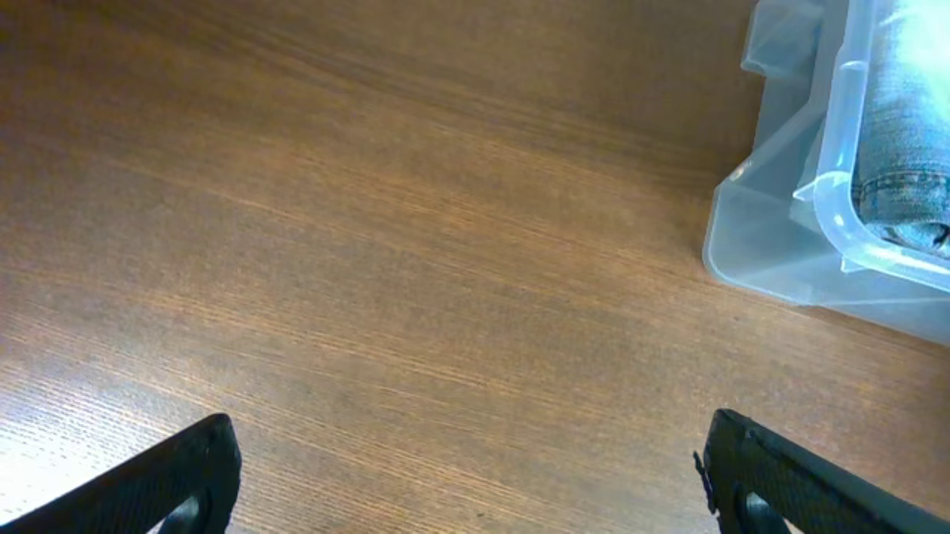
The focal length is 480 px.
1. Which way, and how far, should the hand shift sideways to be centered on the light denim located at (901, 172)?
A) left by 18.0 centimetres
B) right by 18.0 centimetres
B
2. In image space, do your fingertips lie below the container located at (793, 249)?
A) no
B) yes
B
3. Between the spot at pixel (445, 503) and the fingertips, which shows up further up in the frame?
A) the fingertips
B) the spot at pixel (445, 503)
A
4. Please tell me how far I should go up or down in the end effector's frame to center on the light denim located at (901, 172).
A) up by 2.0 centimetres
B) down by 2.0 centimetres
A
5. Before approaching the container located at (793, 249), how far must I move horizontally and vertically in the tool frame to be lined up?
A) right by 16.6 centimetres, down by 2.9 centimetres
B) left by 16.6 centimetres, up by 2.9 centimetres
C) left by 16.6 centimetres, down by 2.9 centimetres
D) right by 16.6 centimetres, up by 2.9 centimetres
A
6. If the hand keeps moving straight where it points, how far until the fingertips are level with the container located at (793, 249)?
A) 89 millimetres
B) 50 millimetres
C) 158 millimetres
C
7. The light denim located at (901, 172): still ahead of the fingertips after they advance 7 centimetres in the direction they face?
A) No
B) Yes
B
